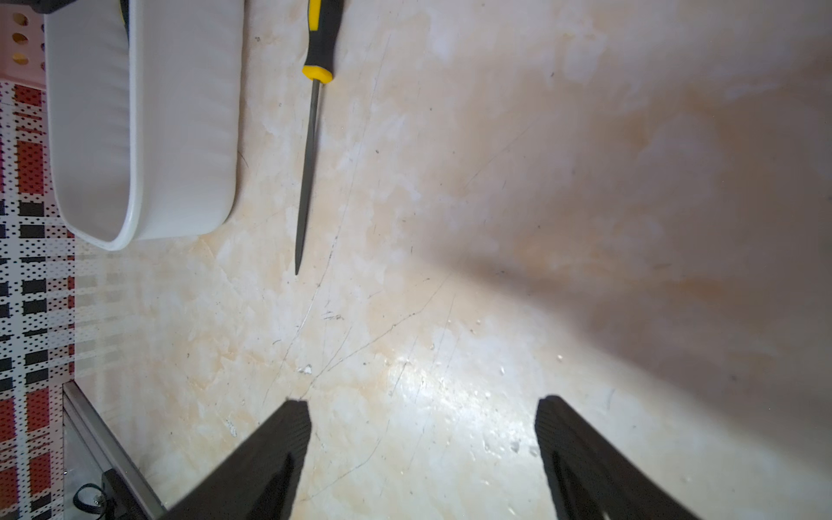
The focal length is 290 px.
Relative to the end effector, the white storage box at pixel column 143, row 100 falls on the left.
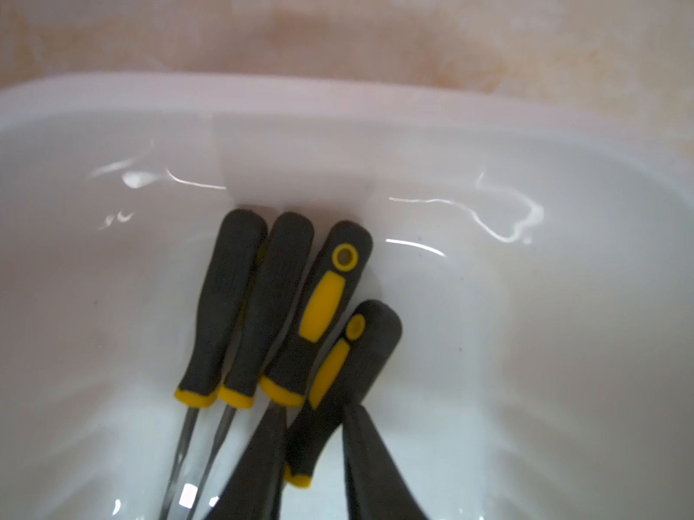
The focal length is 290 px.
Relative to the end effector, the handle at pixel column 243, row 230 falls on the left.
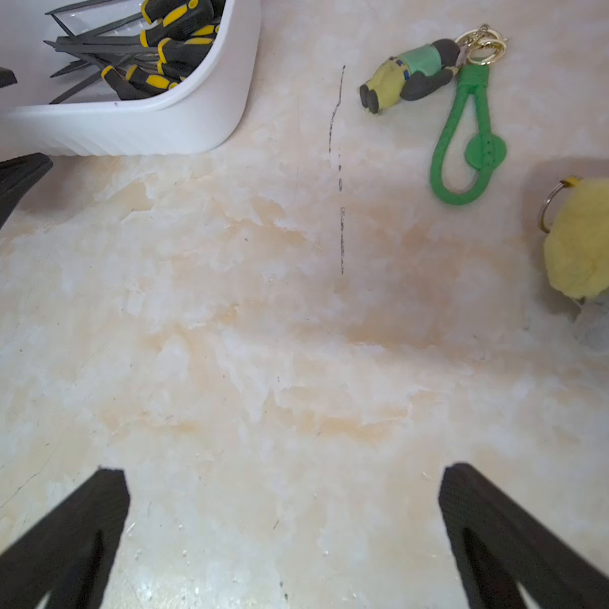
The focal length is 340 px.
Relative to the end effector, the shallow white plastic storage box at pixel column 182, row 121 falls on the left.
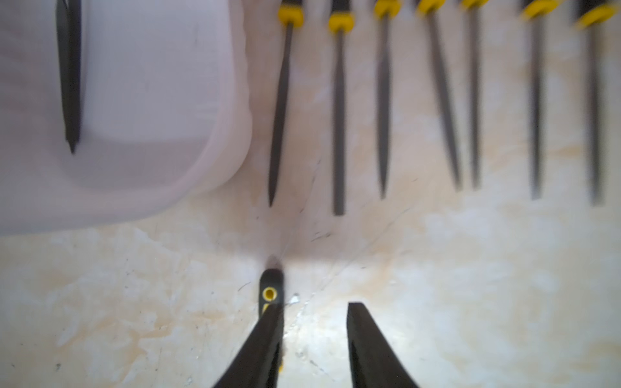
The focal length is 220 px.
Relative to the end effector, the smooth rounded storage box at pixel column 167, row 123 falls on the left.
